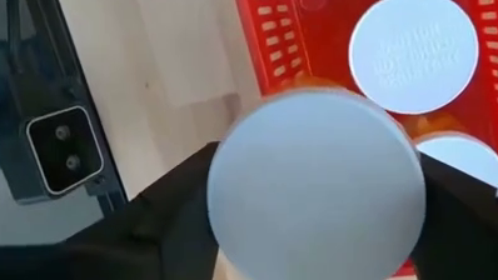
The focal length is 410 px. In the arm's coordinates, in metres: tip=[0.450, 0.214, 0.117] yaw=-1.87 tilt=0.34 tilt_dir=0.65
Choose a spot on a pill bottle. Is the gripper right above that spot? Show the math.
Pill bottle: pixel (318, 194)
Going straight down, the gripper lands at: (310, 157)
Error right in the picture ~ 0.007 m
Error up in the picture ~ 0.002 m
Picture right, in the arm's axes = (cos(yaw), sin(yaw)) = (cos(-1.87), sin(-1.87)) = (-0.295, -0.956)
Picture up, in the arm's axes = (-sin(yaw), cos(yaw)) = (0.956, -0.295)
Move = error right * picture right + error up * picture up = 0.007 * (-0.295, -0.956) + 0.002 * (0.956, -0.295) = (0.000, -0.007) m
Target = tip + move = (0.450, 0.214) + (0.000, -0.007) = (0.450, 0.207) m
Distance to move = sqrt(0.000**2 + (-0.007)**2) = 0.007 m
Lined up (within 0.02 m)? 0.007 < 0.02, so yes
